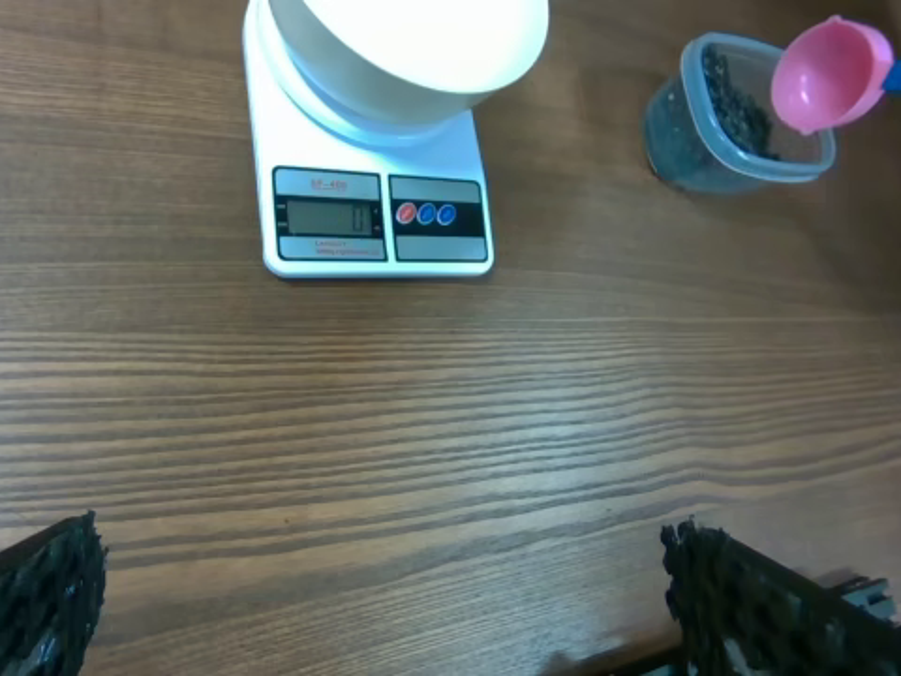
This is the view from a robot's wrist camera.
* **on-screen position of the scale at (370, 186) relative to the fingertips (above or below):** above
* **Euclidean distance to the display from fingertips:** 0.283 meters
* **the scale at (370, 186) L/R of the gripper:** left
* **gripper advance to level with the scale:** 0.302 meters
